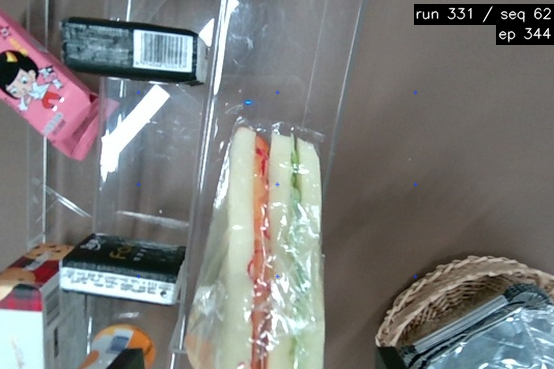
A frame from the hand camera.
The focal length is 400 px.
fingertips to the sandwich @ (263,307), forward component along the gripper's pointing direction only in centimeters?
2.2
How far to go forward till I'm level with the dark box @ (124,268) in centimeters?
10.5
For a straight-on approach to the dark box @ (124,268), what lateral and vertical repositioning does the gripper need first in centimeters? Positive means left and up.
(9.8, 0.4)
